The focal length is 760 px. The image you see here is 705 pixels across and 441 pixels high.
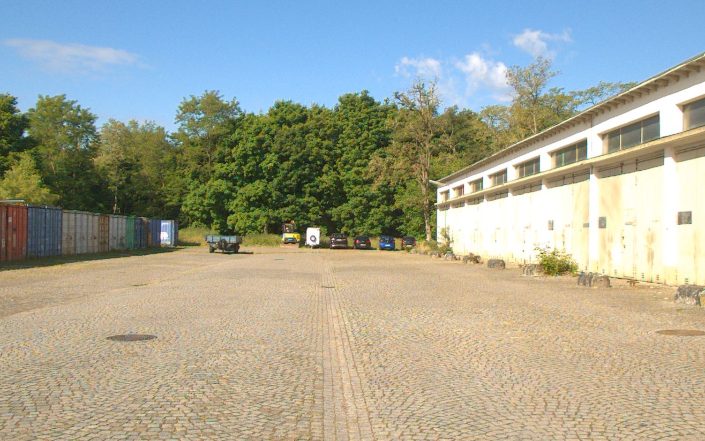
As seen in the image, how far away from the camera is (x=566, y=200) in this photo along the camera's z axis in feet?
102

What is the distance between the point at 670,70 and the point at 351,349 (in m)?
14.6

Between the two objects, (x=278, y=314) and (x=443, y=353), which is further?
(x=278, y=314)

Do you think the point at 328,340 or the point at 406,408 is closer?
the point at 406,408

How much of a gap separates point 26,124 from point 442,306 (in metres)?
66.8

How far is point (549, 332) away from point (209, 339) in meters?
5.12

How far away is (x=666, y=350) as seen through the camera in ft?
31.9

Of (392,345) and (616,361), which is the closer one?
(616,361)

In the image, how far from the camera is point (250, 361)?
9.00 meters

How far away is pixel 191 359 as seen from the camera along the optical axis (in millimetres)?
9063

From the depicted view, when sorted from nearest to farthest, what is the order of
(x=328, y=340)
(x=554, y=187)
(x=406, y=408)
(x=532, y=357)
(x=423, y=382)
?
(x=406, y=408), (x=423, y=382), (x=532, y=357), (x=328, y=340), (x=554, y=187)

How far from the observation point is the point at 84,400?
6.77 metres

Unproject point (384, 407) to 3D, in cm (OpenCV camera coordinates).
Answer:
(29, 163, 688)

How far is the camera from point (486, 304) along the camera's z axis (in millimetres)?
16384

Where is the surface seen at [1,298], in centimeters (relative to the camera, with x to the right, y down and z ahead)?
(-818, 172, 1745)

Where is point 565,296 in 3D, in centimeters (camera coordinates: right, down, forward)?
(510, 172, 1820)

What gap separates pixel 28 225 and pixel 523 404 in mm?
33998

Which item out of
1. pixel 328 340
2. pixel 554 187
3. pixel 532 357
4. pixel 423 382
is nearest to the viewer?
pixel 423 382

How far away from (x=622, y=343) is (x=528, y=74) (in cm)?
5963

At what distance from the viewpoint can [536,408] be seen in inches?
258

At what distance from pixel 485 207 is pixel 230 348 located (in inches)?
1447

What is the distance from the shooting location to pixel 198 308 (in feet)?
51.2

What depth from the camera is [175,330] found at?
39.1 ft
